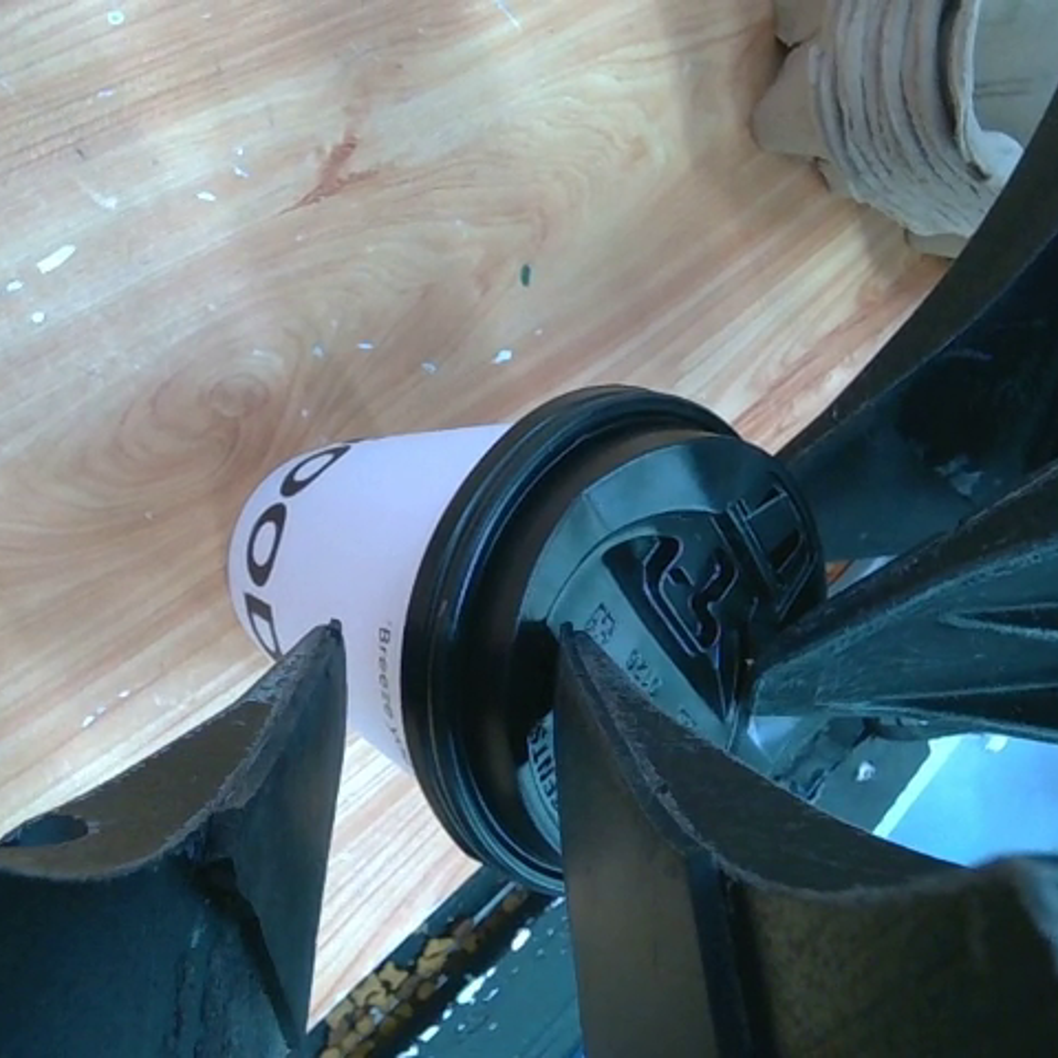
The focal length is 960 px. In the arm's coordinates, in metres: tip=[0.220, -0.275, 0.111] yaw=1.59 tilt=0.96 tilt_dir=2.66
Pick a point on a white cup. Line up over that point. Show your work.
White cup: pixel (338, 519)
Spot straight below the gripper: (446, 649)
Offset right in the image ≈ 0.005 m, after correcting for the viewing angle (in raw pixels, the point is left of the landing spot)
Offset up in the image ≈ 0.017 m
Image right, in the arm's axes = (cos(yaw), sin(yaw)) = (cos(1.59), sin(1.59)) = (-0.019, 1.000)
Image up, in the arm's axes = (-sin(yaw), cos(yaw)) = (-1.000, -0.019)
Move = offset right × image right + offset up × image up = 0.005 × (-0.019, 1.000) + 0.017 × (-1.000, -0.019) = (-0.017, 0.005) m
Target = tip + move = (0.220, -0.275) + (-0.017, 0.005) = (0.203, -0.270) m
Length of the move = √((-0.017)² + 0.005²) = 0.018 m
Lined up already (within 0.02 m)? 0.018 < 0.02, so yes
